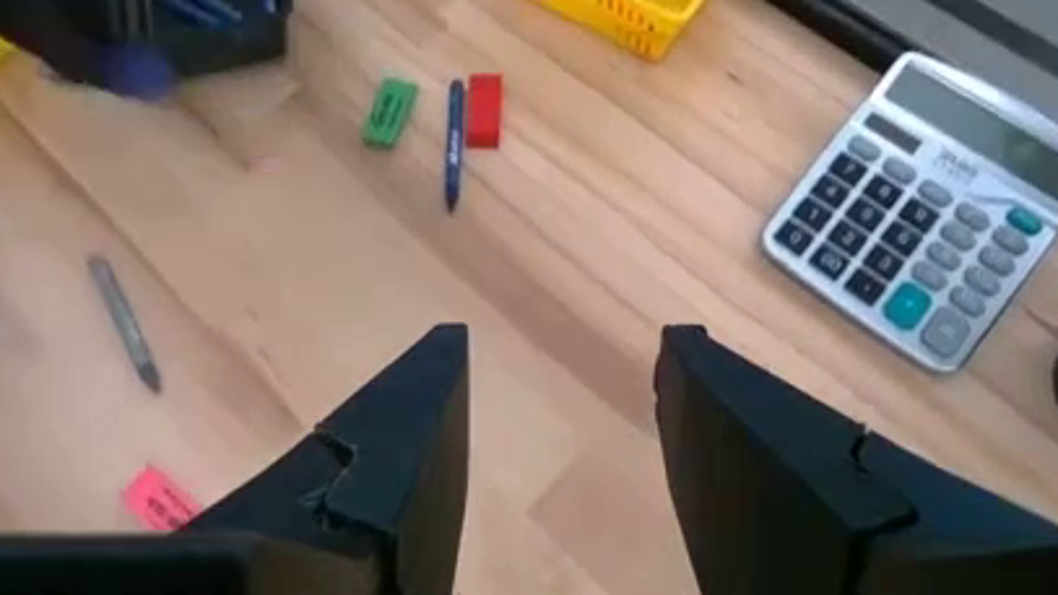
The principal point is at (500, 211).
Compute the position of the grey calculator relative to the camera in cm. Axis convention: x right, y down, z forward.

(22.6, 0.4, 44.4)

